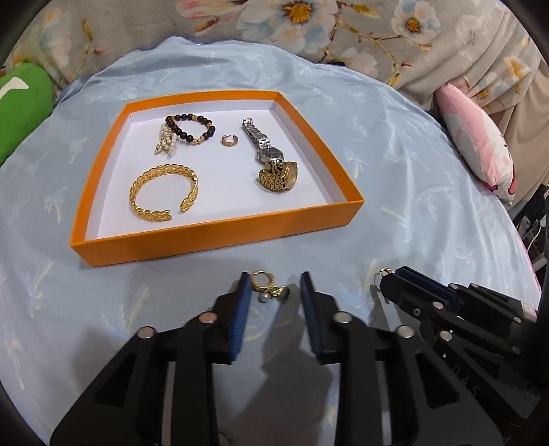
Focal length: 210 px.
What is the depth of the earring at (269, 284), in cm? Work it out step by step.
Physical size: about 1.7 cm
Edges: (269, 272), (271, 299)
Size in pixels = sqrt((271 - 269)^2 + (299 - 272)^2) = 27 px
Distance from the camera = focal length * physical size / size in pixels = 210 * 1.7 / 27 = 13.2 cm
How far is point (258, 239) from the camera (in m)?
0.143
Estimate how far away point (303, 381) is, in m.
0.097
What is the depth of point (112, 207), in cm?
13.6
